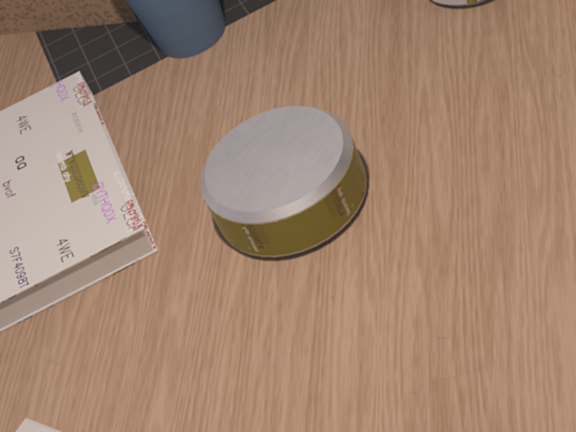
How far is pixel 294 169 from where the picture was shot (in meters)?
0.631

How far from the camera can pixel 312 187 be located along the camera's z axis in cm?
61.7

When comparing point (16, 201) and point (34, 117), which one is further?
point (34, 117)

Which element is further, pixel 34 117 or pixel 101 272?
pixel 34 117

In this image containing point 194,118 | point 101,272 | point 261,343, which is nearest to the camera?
point 261,343

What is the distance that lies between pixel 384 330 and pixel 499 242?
73mm

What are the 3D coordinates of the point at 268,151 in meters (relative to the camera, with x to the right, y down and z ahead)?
(-0.010, -0.034, 0.647)

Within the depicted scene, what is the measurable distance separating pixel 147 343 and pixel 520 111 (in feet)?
0.766

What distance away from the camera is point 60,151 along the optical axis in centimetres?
73.1

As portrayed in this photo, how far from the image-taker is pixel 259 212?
2.027 ft

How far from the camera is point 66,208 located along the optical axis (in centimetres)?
69.3

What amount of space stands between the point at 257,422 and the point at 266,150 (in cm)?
15.1

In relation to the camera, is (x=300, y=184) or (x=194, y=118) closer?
(x=300, y=184)

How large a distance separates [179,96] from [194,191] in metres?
0.090

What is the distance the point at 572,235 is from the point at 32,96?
1.203 ft

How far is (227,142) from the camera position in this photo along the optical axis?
2.174ft

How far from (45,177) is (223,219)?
0.465 feet

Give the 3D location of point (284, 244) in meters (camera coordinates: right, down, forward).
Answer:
(-0.002, 0.015, 0.629)

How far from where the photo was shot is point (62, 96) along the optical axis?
0.770 m

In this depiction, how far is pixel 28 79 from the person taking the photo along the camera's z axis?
83.1cm

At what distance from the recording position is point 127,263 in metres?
0.674

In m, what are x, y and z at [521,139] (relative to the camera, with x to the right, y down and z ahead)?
(0.123, -0.040, 0.643)

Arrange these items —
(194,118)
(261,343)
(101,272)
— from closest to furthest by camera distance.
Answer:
(261,343) → (101,272) → (194,118)
